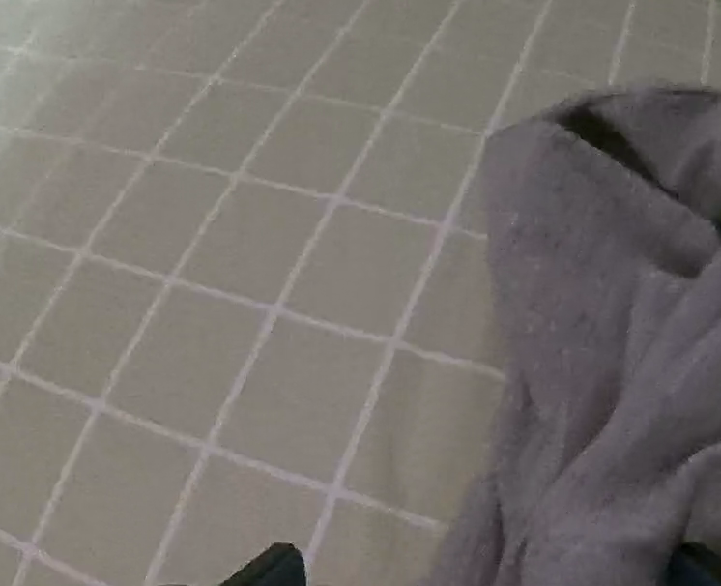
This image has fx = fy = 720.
- Estimate the camera's range to point (57, 319). [m]
- 0.229 m
- At which pixel can you see a green gridded mat, and how far away, in m?
- (150, 264), 0.240 m
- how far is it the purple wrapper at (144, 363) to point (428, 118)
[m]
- purple wrapper not found
